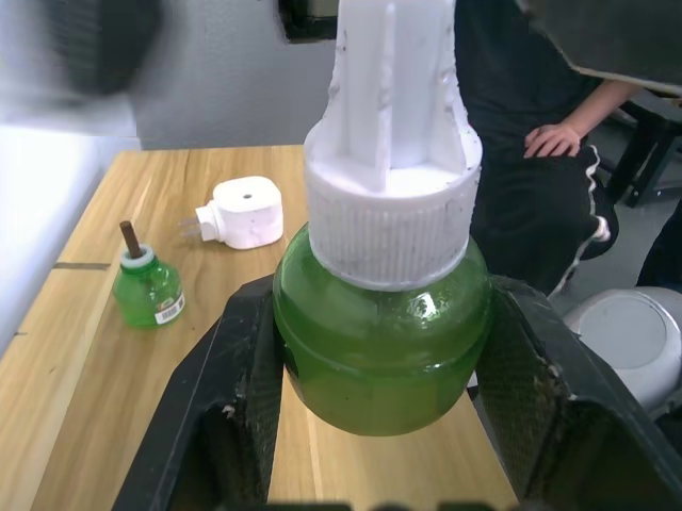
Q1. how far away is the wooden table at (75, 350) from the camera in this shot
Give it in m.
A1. 0.290 meters

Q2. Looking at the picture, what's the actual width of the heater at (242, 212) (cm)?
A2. 7.5 centimeters

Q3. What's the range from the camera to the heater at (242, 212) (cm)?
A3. 35.4 centimeters

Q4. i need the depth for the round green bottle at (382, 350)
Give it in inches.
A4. 2.6 inches

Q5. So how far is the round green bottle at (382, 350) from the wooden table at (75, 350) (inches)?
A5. 11.8 inches

